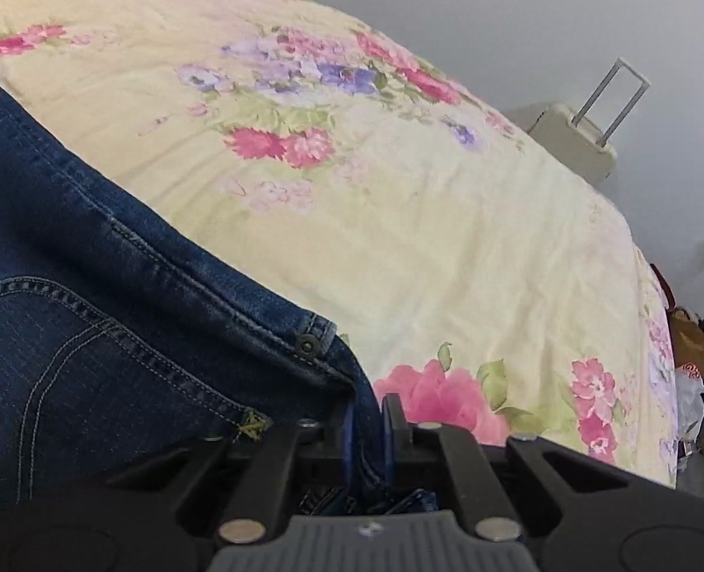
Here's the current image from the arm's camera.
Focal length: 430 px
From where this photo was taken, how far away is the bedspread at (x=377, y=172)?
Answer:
About 0.476 metres.
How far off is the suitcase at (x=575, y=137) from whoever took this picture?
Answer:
About 1.494 metres.
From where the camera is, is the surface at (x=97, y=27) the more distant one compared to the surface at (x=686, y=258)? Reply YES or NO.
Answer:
NO.
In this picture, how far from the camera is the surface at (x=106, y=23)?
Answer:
About 0.498 metres.
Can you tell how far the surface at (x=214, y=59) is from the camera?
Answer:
About 0.525 metres.
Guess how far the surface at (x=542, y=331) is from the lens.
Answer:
About 0.409 metres.
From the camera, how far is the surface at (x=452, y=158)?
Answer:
About 0.577 metres.
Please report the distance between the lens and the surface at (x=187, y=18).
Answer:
About 0.589 metres.
